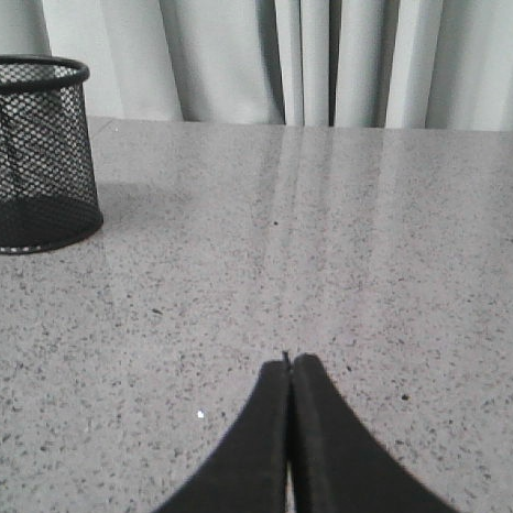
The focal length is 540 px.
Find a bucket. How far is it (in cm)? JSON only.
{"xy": [18, 153], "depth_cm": 29.1}
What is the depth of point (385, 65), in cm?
59.6
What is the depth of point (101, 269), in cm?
30.1
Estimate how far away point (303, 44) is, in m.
0.569
